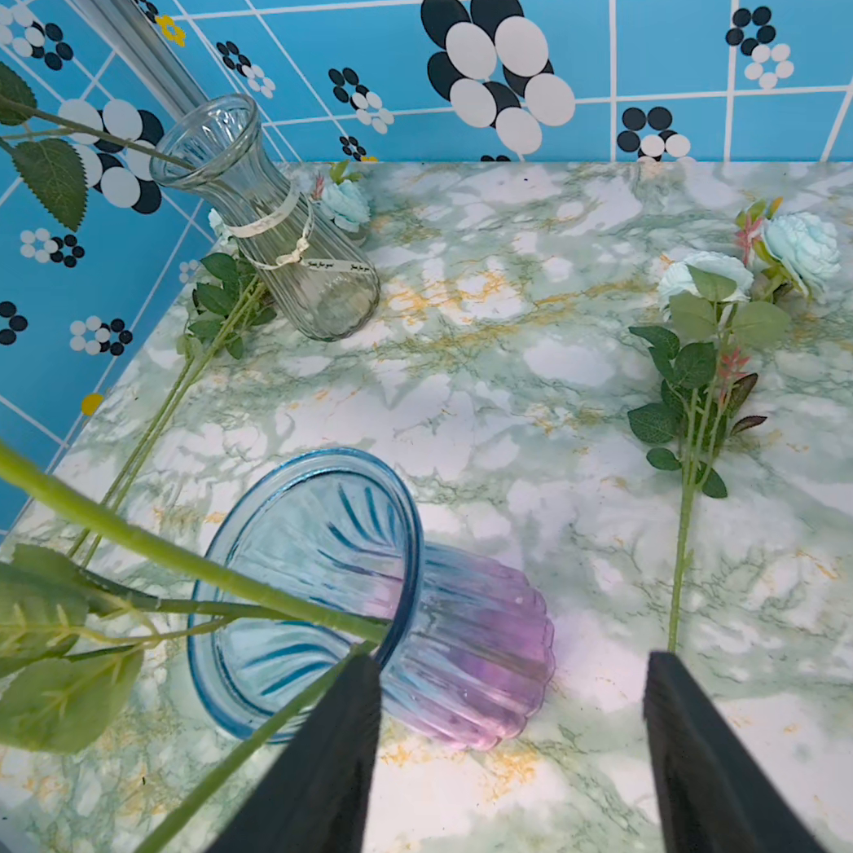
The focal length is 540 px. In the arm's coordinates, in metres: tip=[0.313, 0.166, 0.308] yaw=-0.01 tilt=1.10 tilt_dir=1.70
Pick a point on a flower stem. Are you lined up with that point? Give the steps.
Flower stem: pixel (263, 735)
Going straight down, the gripper lands at: (629, 758)
Error right in the picture: about -0.103 m
Error up in the picture: about -0.001 m
Picture right, in the arm's axes = (cos(yaw), sin(yaw)) = (cos(-0.01), sin(-0.01)) = (1.000, -0.010)
Picture up, in the arm's axes = (-sin(yaw), cos(yaw)) = (0.010, 1.000)
Move = error right * picture right + error up * picture up = -0.103 * (1.000, -0.010) + (-0.001) * (0.010, 1.000) = (-0.103, 0.000) m
Target = tip + move = (0.313, 0.166) + (-0.103, 0.000) = (0.210, 0.166) m
Distance to move = sqrt((-0.103)^2 + 0.000^2) = 0.103 m
Lined up (within 0.02 m)? 0.103 >= 0.02, so no
